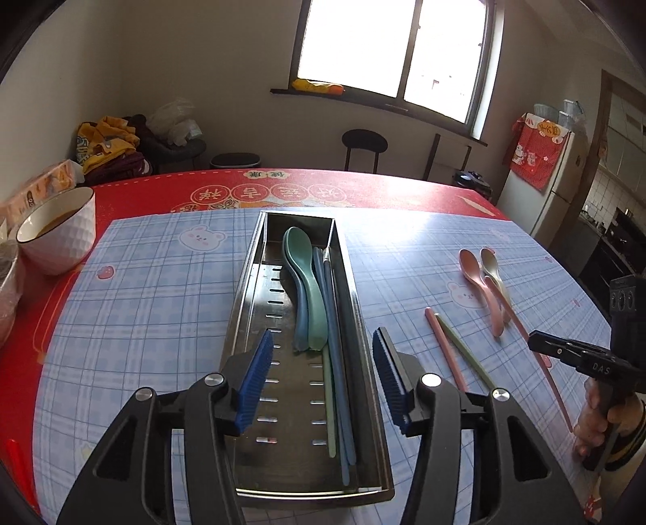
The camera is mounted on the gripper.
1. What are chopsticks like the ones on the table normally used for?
They are used in pairs to pick up and eat food.
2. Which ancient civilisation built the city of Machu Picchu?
The Inca
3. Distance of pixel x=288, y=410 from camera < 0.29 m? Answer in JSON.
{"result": true}
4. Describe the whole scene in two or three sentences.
A table with a red covering and a blue checked cloth holds a metal tray with utensils in it, with more spoons and chopsticks lying to the right. Black gripper jaws reach in from the bottom, and a hand holding a black device is visible at the right edge. Behind the table are a bright window, some chairs, a fridge with a red cloth over it and a doorway to a kitchen.
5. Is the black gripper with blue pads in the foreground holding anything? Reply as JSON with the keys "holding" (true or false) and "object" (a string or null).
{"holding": false, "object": null}
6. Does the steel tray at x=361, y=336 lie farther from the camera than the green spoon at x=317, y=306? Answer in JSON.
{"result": false}
